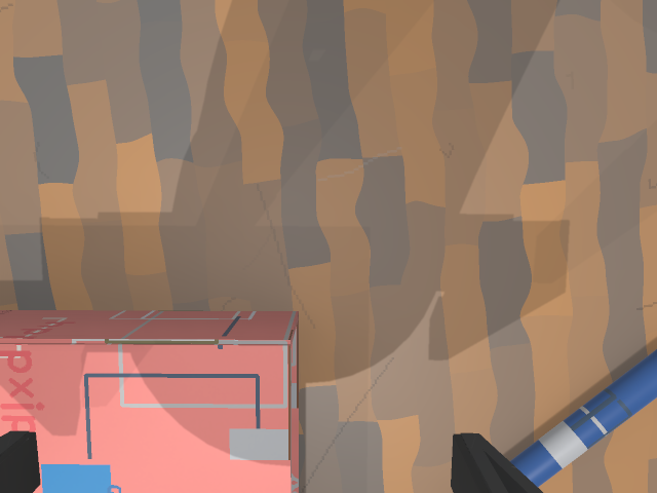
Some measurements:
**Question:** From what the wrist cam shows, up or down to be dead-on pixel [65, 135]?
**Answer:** up

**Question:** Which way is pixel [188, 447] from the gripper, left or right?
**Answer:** left

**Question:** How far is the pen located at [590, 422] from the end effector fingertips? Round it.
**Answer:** 9 centimetres

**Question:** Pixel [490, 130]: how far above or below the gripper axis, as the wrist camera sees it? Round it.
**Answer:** up: 7 centimetres

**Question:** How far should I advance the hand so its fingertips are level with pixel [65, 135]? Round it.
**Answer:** 5 centimetres

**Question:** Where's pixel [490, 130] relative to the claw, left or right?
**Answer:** right

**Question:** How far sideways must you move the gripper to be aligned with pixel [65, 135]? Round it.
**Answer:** left: 6 centimetres

